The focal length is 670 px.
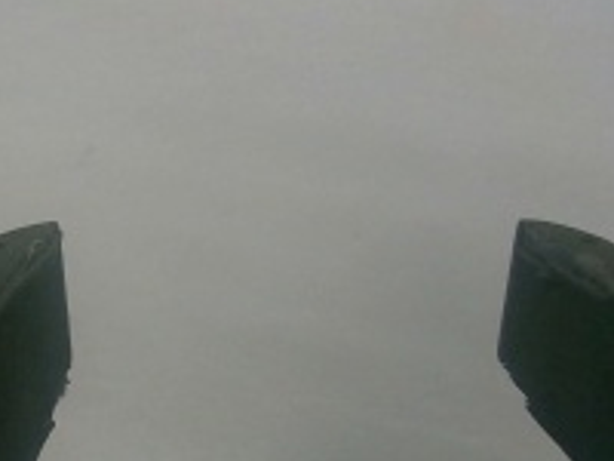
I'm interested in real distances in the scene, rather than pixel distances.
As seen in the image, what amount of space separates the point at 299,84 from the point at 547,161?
73mm

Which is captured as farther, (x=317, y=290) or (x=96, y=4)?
(x=96, y=4)

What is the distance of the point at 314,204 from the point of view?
17.9 cm

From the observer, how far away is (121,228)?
17.6 centimetres

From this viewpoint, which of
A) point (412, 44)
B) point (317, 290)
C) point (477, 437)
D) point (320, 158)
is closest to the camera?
point (477, 437)

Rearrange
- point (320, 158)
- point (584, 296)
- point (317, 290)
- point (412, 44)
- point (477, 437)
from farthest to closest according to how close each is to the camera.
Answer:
point (412, 44) > point (320, 158) > point (317, 290) > point (477, 437) > point (584, 296)

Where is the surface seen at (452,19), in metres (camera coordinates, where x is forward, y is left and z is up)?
(0.216, -0.044, 0.065)

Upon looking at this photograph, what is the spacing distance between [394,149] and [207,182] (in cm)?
5.2

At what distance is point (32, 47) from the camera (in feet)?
0.717

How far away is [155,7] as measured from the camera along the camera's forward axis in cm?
22.7

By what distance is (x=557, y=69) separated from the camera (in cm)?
20.2

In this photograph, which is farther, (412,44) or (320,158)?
(412,44)

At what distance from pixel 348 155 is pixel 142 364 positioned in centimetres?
8.0

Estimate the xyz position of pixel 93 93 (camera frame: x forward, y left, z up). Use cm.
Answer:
(20.5, 6.7, 4.3)

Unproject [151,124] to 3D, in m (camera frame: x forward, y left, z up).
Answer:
(0.197, 0.046, 0.031)

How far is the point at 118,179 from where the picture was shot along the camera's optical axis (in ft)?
0.609

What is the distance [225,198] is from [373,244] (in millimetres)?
42

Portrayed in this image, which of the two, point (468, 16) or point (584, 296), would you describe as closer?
point (584, 296)

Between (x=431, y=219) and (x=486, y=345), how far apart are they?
0.036 meters

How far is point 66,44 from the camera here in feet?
0.717

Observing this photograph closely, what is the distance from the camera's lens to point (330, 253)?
17.0 cm

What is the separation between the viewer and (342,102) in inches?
7.81

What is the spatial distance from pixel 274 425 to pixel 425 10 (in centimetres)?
14.1
